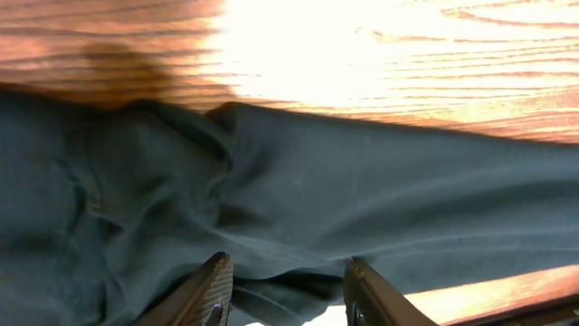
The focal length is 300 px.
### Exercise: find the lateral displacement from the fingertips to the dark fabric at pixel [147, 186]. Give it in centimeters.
Left: 8.5 centimeters

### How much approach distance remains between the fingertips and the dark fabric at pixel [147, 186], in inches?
Around 3.2 inches

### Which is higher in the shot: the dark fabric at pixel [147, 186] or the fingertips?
The dark fabric at pixel [147, 186]

